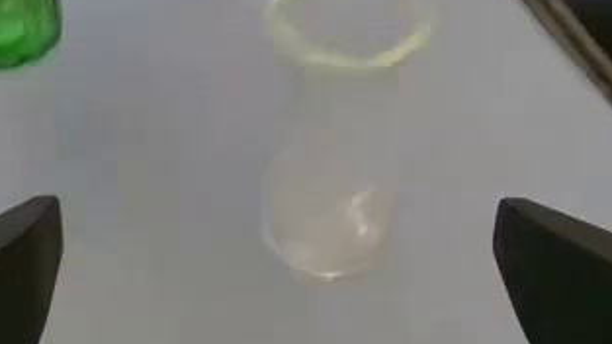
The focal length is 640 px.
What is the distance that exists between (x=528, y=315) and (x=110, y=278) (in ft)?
0.722

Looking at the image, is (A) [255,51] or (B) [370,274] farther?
(A) [255,51]

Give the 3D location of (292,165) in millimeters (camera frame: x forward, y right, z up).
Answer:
(320, -8, 4)

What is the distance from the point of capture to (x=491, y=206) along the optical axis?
314mm

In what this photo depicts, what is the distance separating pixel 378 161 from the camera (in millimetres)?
323

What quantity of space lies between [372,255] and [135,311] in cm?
10.9

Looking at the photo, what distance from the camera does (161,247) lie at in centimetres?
29.4

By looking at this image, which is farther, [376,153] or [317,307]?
[376,153]

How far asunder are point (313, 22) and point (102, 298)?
0.634 ft

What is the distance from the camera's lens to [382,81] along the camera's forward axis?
1.143ft

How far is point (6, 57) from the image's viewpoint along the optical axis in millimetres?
243

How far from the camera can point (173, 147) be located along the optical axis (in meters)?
0.321

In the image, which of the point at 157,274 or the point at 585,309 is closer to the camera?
the point at 585,309

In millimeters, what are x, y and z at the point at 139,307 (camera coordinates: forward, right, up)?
(279, -74, -60)

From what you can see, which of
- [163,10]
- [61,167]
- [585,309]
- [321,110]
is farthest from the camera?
[163,10]

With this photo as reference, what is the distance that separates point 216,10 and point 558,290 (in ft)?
1.011

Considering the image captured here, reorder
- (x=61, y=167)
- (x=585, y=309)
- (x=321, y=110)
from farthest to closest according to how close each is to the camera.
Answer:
(x=321, y=110), (x=61, y=167), (x=585, y=309)

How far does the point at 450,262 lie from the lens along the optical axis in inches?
11.77

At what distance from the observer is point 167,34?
359 mm

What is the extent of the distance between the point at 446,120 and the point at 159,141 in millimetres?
149

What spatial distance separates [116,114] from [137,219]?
65 millimetres

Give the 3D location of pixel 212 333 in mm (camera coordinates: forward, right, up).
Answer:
(276, -41, -69)

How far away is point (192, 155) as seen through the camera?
12.59 inches
